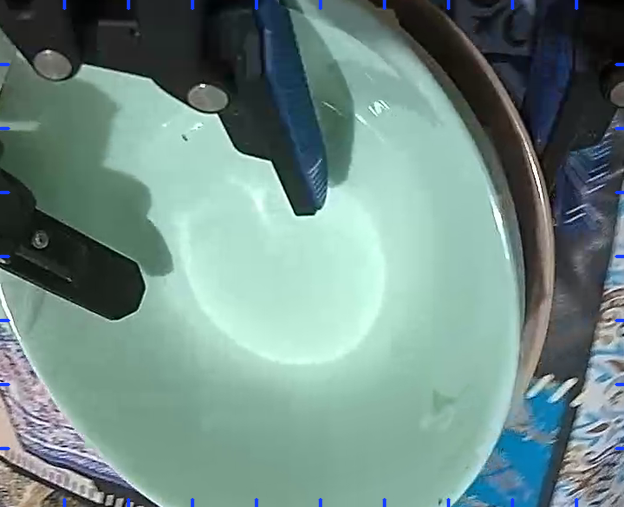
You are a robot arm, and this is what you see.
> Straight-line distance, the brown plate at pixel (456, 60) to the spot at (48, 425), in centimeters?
37.3
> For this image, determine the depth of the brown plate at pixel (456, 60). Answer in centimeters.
8.8
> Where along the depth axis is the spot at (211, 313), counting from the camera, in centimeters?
16.8
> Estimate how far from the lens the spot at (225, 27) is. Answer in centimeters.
7.6
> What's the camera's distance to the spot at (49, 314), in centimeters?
15.6
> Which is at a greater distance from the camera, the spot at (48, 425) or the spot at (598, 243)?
spot at (48, 425)
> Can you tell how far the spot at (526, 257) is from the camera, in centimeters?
9.1
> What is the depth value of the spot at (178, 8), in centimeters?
6.7
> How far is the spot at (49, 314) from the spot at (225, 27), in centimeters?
11.8
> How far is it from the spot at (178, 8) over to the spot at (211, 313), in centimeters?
11.5
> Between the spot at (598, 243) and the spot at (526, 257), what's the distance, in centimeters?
10.8
